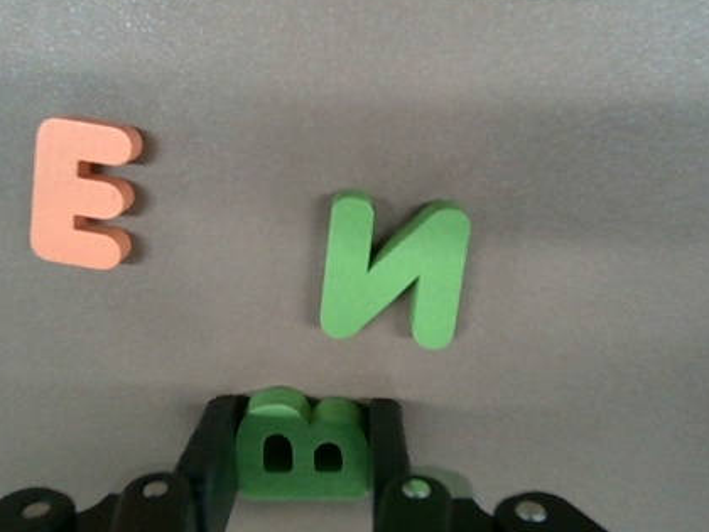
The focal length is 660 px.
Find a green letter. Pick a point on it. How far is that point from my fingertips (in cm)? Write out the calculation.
Where the fingertips would meet: pixel (301, 462), depth: about 16.4 cm
Green letter: pixel (422, 259), depth: about 13.9 cm
Forward = object depth - fingertip depth = 13.9 - 16.4 = -2.5 cm
Right of the fingertips: about 2.7 cm
Down from the fingertips: about -5.3 cm
Distance = sqrt(forward^2 + right^2 + down^2) = sqrt((-2.5)^2 + 2.7^2 + (-5.3)^2) = 6.5 cm
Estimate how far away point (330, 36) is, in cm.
13.9
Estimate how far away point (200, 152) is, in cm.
14.5
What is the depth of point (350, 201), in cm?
13.8
